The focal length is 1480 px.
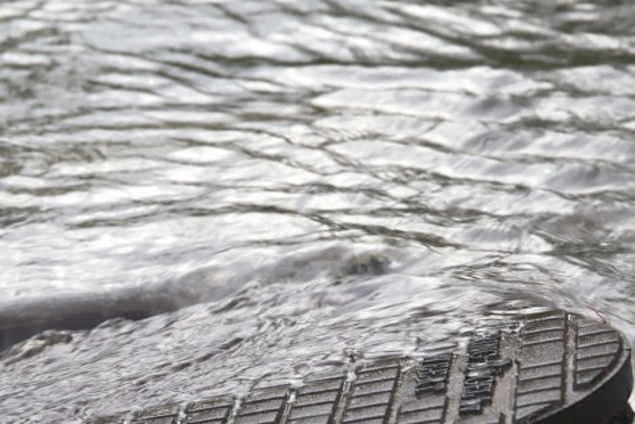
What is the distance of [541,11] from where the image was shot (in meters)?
7.06

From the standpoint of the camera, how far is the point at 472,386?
10.4 ft

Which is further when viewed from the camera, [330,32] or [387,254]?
[330,32]

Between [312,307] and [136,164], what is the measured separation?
5.15ft

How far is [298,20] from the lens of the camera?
7194 millimetres

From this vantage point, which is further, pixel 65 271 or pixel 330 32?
pixel 330 32

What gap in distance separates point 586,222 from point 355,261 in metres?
0.77

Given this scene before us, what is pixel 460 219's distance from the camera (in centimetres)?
465

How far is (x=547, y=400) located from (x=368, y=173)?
7.29 feet

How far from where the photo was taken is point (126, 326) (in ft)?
13.6

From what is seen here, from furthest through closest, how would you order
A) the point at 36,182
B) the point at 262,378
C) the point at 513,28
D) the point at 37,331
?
the point at 513,28 → the point at 36,182 → the point at 37,331 → the point at 262,378

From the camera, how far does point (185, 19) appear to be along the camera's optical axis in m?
7.32

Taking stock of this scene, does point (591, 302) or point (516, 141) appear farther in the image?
point (516, 141)

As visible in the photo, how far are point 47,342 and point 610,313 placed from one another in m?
1.53

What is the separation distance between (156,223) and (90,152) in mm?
875

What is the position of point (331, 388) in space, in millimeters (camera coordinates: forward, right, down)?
(3286, 31, 393)

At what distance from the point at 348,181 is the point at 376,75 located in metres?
1.33

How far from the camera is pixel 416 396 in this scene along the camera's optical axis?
3.16 meters

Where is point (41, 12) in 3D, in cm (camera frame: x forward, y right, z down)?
(761, -141, -101)

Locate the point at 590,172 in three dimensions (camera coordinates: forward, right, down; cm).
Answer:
(501, 92, -13)

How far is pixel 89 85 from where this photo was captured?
6.39 meters

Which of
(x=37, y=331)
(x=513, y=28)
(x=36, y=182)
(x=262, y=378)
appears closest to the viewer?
(x=262, y=378)

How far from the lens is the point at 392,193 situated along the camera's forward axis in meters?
4.94
